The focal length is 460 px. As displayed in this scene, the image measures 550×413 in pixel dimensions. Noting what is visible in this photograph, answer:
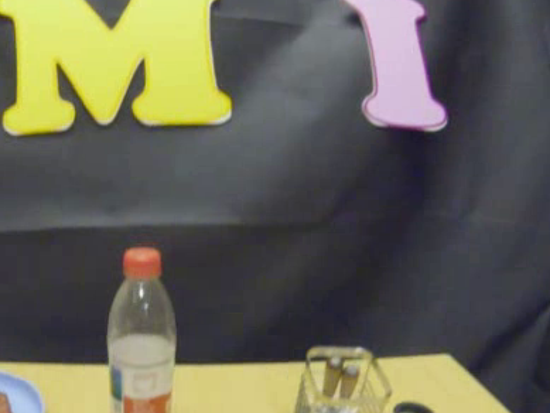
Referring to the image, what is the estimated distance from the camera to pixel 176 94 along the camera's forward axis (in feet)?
2.312

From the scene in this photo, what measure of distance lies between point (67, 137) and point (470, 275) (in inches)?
31.15

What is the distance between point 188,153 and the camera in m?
0.715

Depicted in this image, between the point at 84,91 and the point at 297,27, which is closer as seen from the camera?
the point at 84,91

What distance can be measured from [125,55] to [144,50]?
33 mm

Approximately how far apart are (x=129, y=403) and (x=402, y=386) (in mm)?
391

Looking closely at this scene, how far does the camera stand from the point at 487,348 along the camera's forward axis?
86.7 cm

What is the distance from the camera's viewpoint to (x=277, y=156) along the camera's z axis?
0.746m

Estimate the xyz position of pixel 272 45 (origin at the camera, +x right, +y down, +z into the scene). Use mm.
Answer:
(17, -312, 730)

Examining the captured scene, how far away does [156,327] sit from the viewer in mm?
370

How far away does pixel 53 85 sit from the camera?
65.4 cm

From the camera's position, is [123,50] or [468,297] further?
[468,297]

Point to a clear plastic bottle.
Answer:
(140,358)

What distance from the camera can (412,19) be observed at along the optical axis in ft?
2.500

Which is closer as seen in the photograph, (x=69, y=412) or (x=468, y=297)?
(x=69, y=412)

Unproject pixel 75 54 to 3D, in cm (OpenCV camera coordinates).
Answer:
(-29.1, -30.0, 65.7)

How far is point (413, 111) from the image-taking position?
0.784 metres

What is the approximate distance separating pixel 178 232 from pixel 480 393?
54.6 centimetres

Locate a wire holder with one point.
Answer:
(340, 408)
